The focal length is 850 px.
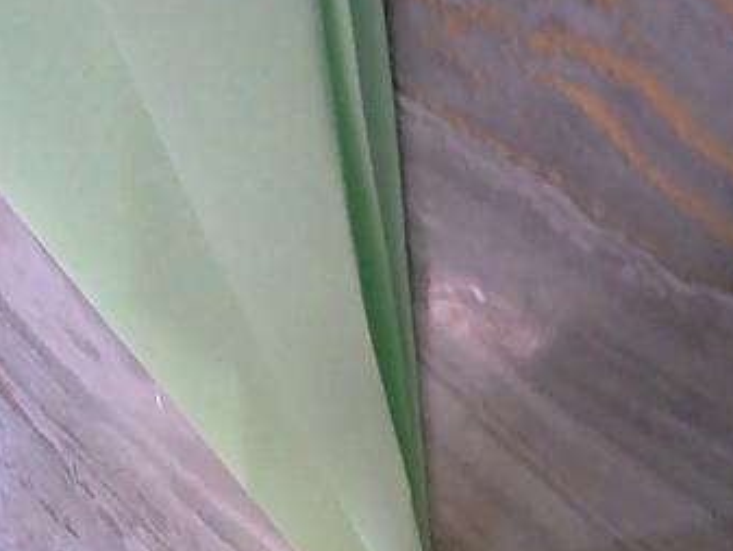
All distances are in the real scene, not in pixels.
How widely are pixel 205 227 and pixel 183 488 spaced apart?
1.47 inches

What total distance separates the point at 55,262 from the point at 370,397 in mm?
49

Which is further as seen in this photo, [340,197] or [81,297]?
[81,297]

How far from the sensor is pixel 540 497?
0.077 meters

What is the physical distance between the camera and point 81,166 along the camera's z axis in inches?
3.88

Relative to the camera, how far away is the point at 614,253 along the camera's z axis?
0.067 m

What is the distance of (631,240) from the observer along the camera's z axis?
65 mm

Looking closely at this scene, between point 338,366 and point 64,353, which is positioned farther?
point 64,353

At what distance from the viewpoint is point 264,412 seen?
0.304 ft

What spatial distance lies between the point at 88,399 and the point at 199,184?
1.63 inches

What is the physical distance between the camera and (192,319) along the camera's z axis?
9.5 cm

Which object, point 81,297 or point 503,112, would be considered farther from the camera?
point 81,297

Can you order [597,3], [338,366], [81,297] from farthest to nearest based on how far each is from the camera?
[81,297] > [338,366] > [597,3]

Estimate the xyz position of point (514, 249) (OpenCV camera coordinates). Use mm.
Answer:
(12, -2, 71)

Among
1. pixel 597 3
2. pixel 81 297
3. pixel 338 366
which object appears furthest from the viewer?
pixel 81 297

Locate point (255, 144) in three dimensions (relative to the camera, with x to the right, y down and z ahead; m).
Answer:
(-0.011, -0.012, 0.082)

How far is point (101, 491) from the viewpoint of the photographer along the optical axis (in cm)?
11.8

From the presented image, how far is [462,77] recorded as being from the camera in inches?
2.74

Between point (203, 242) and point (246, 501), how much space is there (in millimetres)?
33

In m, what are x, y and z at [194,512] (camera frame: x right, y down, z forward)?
(-0.022, 0.030, 0.108)

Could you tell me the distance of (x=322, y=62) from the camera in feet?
0.246
